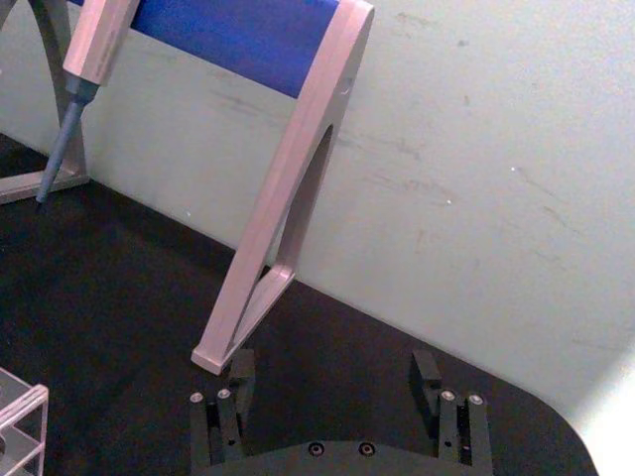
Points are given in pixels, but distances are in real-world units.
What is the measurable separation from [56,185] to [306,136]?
33.8 cm

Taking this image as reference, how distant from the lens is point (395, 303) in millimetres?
442

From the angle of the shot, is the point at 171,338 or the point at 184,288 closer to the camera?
the point at 171,338

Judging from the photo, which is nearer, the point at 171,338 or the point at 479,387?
the point at 171,338

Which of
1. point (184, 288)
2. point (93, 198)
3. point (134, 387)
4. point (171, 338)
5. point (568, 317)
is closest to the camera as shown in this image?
point (134, 387)

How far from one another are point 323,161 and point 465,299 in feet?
0.73

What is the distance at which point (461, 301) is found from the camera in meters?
0.42

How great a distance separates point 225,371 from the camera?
0.30 meters

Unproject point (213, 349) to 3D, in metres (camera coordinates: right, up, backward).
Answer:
(-0.078, -0.085, -0.297)

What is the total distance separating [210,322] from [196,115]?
0.814 ft

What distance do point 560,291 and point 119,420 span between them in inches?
15.92

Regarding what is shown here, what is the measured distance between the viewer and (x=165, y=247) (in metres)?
0.42

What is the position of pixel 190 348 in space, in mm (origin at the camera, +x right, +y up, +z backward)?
(-101, -89, -312)

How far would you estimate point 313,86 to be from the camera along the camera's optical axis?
25.4 centimetres

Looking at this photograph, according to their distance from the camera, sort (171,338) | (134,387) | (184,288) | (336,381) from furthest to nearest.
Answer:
(184,288) → (336,381) → (171,338) → (134,387)

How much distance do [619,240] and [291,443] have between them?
347mm

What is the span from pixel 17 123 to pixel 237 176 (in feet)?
1.04

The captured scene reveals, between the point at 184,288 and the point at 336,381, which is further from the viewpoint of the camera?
the point at 184,288

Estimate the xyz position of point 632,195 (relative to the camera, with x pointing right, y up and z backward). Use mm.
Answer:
(285, 38, -348)

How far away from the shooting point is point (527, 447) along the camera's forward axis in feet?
1.15

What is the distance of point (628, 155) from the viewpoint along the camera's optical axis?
1.111 feet

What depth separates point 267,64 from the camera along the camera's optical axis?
26.5cm

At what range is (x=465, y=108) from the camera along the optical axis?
357 mm
